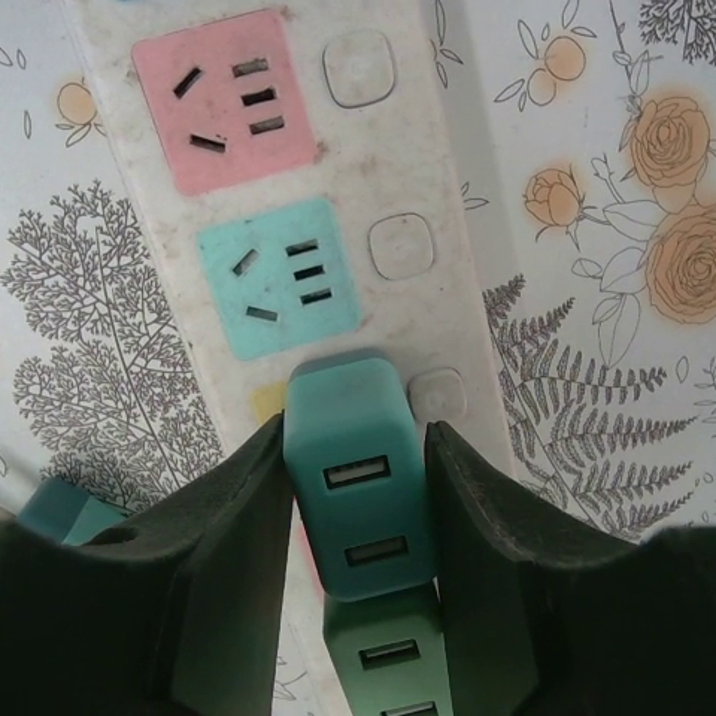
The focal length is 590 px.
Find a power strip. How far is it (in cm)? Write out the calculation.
Location: (337, 166)
Endpoints: (157, 263), (459, 199)
Apparent span = sqrt((459 - 157)**2 + (263 - 199)**2) = 309 px
True span ~ 7.5 cm
Depth = focal length * true span / apparent span = 590 * 7.5 / 309 = 14.3 cm
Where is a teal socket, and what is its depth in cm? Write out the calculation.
Location: (279, 275)
Endpoints: (260, 213), (299, 344)
Apparent span = sqrt((299 - 260)**2 + (344 - 213)**2) = 137 px
True span ~ 3.4 cm
Depth = focal length * true span / apparent span = 590 * 3.4 / 137 = 14.6 cm
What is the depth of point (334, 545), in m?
0.120
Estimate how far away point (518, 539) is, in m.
0.074
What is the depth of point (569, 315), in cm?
19.1
